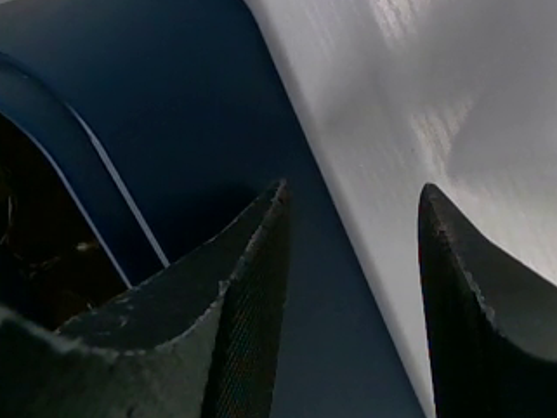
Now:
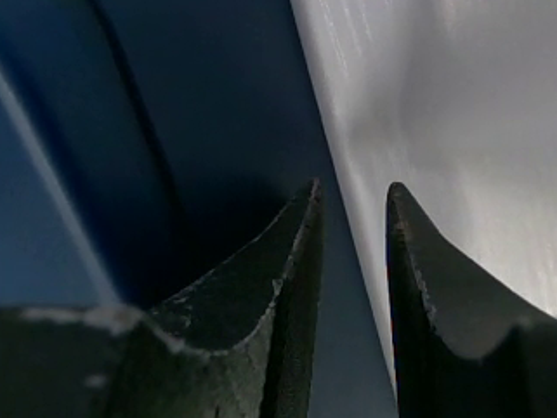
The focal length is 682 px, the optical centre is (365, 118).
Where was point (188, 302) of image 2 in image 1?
on the gripper
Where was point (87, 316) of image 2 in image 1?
on the gripper
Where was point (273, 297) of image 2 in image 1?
on the gripper
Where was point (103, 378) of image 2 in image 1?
on the gripper
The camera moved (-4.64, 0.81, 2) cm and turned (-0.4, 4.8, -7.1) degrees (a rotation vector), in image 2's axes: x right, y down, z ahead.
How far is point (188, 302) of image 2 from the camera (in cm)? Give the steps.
In image 1: it moves with the camera, so can't triangulate
Depth: about 8.4 cm
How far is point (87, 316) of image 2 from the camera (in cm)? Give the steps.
In image 1: it moves with the camera, so can't triangulate
Depth: about 3.5 cm
